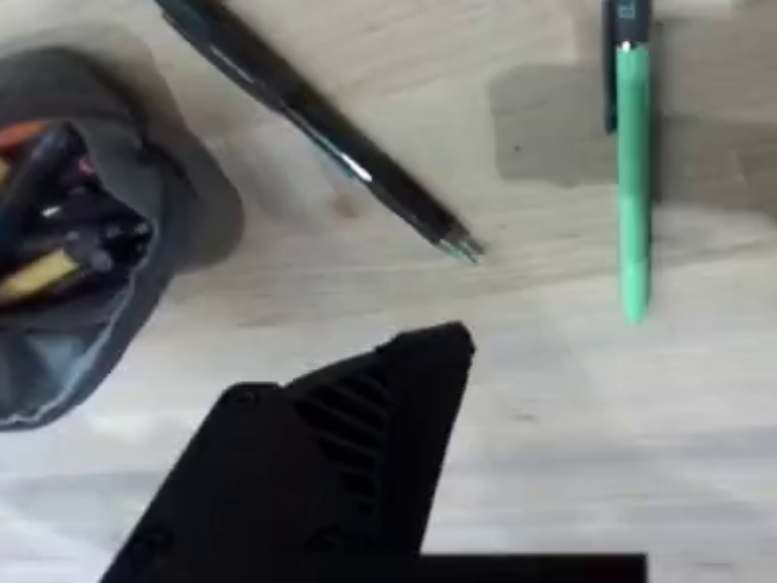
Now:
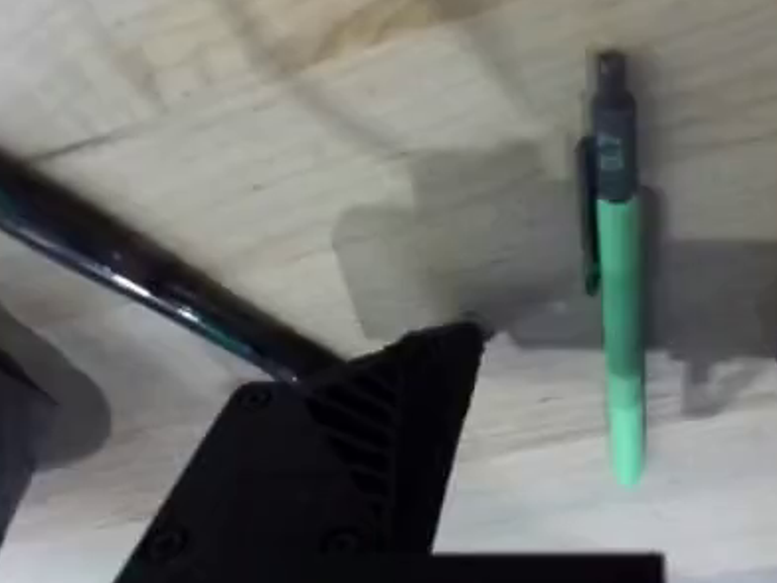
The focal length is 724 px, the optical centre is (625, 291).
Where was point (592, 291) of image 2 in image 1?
[612, 134]
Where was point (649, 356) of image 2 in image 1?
[656, 200]
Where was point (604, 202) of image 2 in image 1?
[622, 47]
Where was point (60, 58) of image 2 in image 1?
out of view
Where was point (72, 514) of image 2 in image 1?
[203, 315]
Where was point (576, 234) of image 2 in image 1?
[603, 81]
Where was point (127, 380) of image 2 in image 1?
[261, 191]
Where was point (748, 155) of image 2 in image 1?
[735, 19]
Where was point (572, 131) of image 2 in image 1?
out of view
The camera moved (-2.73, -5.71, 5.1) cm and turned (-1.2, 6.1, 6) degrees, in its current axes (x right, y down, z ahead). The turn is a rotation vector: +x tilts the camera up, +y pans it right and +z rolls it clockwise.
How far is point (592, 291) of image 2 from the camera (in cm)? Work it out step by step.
Match in image 1: (612, 134)
Lens distortion: small
Without the rotation = (612, 134) rotated by (1.2, -6.1, -6) degrees = (517, 123)
Parallax in y = 123 − 291 = -168 px
Pixels from centre = 123 − 291 = -168 px
Depth = (focal length × move down − pixels from centre × move ahead) ÷ parallax = (724 × (-5.71) − (-168) × 5.1) ÷ (-168) = (-4134.04 − (-856.8)) ÷ (-168) = -3277.24 ÷ (-168) = 19.5 cm
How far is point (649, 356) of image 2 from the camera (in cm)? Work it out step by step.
Match in image 1: (656, 200)
Lens distortion: small
Without the rotation = (656, 200) rotated by (1.2, -6.1, -6) degrees = (568, 186)
Parallax in y = 186 − 356 = -170 px
Pixels from centre = 186 − 291 = -105 px
Depth = (focal length × move down − pixels from centre × move ahead) ÷ parallax = (724 × (-5.71) − (-105) × 5.1) ÷ (-170) = (-4134.04 − (-535.5)) ÷ (-170) = -3598.54 ÷ (-170) = 21.2 cm
